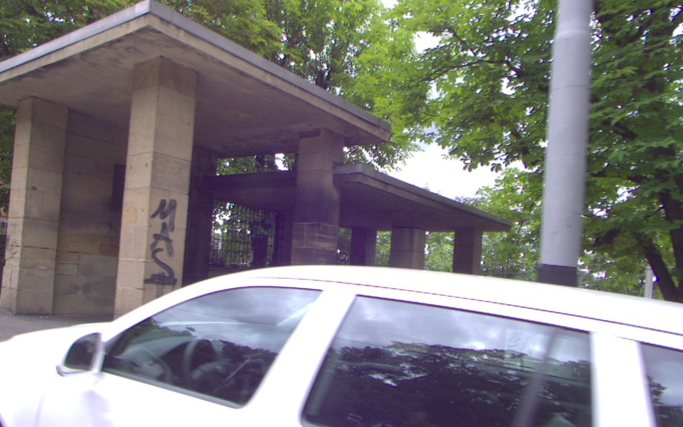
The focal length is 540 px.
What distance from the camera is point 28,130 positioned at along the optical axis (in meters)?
7.65

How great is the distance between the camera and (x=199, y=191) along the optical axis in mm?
9939

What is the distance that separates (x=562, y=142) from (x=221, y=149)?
750 centimetres

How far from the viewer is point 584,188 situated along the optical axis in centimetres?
342

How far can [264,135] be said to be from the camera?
8.78 metres

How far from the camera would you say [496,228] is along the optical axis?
12.7 m

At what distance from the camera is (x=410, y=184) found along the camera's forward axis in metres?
9.03

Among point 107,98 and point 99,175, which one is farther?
point 99,175

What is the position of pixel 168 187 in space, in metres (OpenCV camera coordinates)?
(-1.90, -0.27, 5.88)

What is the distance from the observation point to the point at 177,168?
595cm

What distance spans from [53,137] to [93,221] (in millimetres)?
1392

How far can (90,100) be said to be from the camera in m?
7.61

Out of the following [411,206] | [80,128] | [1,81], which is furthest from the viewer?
[411,206]

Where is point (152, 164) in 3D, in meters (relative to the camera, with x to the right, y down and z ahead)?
(-2.02, -0.50, 5.74)

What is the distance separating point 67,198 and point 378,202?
5.06 metres

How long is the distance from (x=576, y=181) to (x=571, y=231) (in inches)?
11.9

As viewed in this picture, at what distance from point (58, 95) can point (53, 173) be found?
1110 millimetres

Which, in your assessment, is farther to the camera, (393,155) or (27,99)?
(393,155)

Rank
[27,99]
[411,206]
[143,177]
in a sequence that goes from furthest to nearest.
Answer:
[411,206] > [27,99] > [143,177]

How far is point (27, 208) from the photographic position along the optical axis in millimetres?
7505

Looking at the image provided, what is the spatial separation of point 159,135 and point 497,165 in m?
7.70

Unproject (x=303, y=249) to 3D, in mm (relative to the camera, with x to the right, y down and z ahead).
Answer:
(-570, 525, 8109)

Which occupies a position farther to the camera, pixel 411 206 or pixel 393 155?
pixel 393 155
